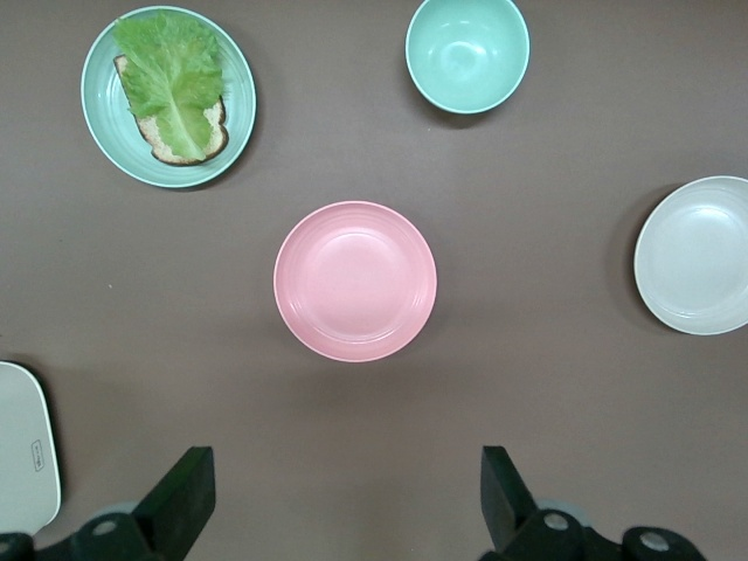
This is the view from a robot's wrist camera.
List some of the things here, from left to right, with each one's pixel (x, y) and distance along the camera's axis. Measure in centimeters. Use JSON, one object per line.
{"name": "white plastic device", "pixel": [29, 475], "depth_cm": 55.9}
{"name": "mint green plate", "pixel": [110, 122], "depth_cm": 53.5}
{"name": "green lettuce leaf", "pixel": [172, 74], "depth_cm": 50.7}
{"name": "bread slice", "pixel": [215, 115], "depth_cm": 53.3}
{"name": "pink plate", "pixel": [354, 281], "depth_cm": 57.2}
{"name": "mint green bowl", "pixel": [464, 56], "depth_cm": 53.2}
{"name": "white plate", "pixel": [691, 253], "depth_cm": 56.0}

